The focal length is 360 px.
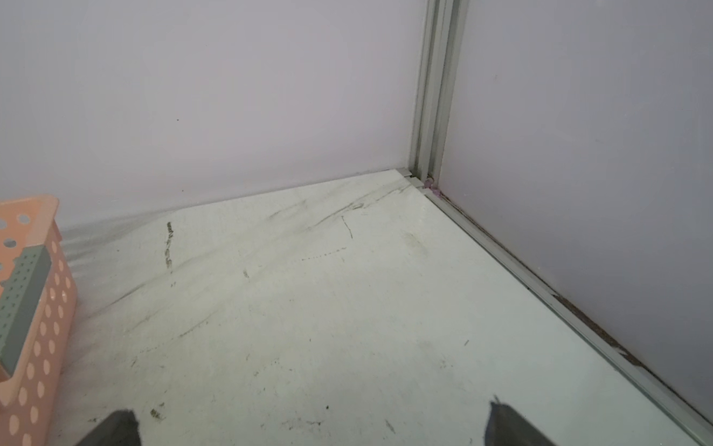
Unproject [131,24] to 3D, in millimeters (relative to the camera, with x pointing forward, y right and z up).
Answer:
(306, -207, 171)

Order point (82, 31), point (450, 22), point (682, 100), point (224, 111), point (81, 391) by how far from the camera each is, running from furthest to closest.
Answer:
point (450, 22) > point (224, 111) > point (82, 31) > point (682, 100) > point (81, 391)

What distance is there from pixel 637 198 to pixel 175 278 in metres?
0.358

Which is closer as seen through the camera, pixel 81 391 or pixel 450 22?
pixel 81 391

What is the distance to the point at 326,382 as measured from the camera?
0.235m

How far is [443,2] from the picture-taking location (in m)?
0.409

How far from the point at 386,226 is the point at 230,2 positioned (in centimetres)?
25.6

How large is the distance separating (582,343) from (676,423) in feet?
0.187

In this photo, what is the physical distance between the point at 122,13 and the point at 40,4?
2.47 inches

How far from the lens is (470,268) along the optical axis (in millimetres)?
337

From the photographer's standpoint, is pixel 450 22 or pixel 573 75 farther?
pixel 450 22

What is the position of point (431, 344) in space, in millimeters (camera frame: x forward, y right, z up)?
(267, 50, -80)

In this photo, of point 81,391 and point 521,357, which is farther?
point 521,357

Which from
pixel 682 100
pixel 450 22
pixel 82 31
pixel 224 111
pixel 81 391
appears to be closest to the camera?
pixel 81 391

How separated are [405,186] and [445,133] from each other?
3.40 inches

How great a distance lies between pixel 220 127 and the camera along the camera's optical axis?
38.6 cm

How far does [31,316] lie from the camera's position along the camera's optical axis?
163mm

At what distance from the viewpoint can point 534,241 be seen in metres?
0.376

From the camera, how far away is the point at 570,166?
33.3cm

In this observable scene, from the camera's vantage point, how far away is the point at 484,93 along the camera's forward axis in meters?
0.407

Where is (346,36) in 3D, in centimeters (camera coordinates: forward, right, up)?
(40.1, -1.4, 19.3)

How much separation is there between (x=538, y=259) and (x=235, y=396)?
11.78 inches

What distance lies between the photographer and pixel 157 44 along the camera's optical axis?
1.057 ft
